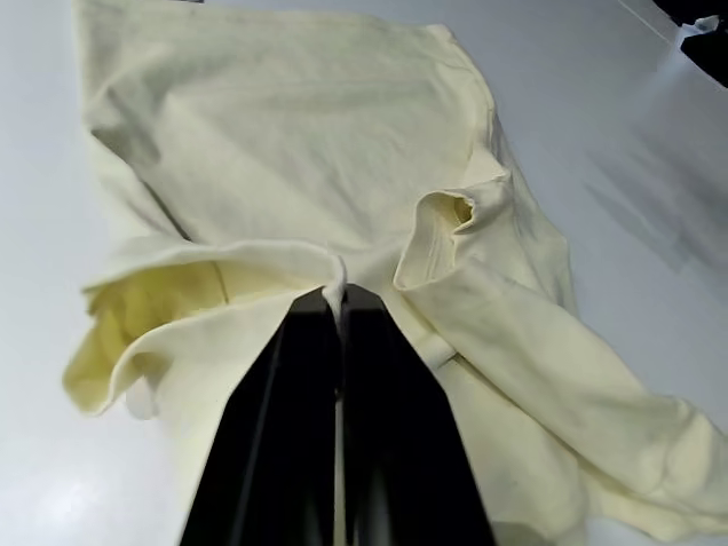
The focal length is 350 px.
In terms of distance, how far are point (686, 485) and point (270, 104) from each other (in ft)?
1.01

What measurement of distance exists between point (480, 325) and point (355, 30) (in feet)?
0.97

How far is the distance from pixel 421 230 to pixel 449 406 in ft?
0.48

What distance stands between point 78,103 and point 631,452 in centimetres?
34.8

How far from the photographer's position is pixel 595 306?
23.8cm

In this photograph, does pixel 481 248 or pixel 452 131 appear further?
pixel 452 131

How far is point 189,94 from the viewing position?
0.730ft

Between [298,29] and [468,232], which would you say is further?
[298,29]

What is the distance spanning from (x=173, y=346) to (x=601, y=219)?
1.058ft

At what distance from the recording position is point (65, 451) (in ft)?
0.40

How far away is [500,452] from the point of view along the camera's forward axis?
0.16m

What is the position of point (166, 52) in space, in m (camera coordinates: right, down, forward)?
(-0.130, -0.146, 0.236)

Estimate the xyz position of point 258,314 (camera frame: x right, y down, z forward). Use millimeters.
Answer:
(-36, 14, 116)

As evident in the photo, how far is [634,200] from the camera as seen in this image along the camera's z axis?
1.044ft

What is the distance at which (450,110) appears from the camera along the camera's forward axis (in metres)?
0.30

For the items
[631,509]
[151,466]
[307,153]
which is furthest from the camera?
[307,153]

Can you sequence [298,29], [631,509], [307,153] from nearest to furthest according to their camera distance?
1. [631,509]
2. [307,153]
3. [298,29]

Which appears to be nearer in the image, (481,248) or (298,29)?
(481,248)

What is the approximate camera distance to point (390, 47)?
1.071 ft

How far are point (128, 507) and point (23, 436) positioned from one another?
0.05 m

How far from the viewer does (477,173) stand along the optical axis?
0.26 meters

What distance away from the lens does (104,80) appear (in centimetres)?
21.0

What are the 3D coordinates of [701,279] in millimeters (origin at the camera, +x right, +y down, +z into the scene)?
(279, 6, 285)
